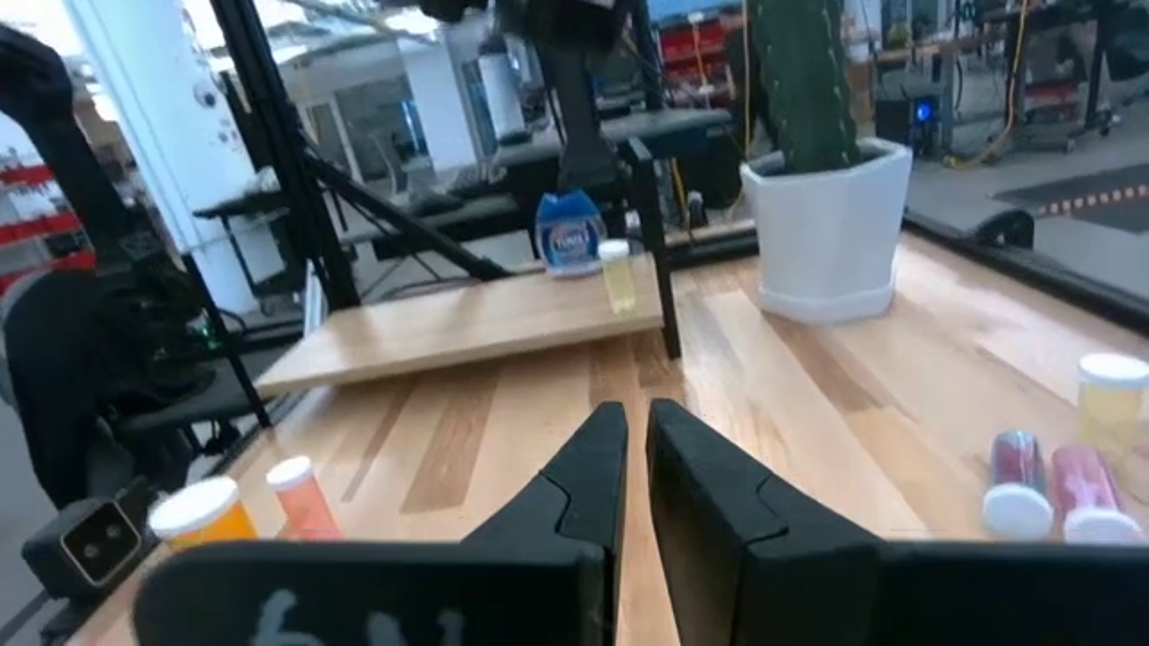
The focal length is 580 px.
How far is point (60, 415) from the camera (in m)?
1.341
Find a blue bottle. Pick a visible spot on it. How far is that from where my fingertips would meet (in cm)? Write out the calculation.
Where the fingertips would meet: at (634, 425), depth: about 10.9 cm
Blue bottle: at (568, 218), depth: about 68.1 cm
Ahead = object depth - fingertip depth = 68.1 - 10.9 = 57.2 cm
Right of the fingertips: about -2.3 cm
Down from the fingertips: about -14.6 cm
Distance = sqrt(ahead^2 + right^2 + down^2) = sqrt(57.2^2 + (-2.3)^2 + (-14.6)^2) = 59.1 cm
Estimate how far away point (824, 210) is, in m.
0.490
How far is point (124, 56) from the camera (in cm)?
298.5
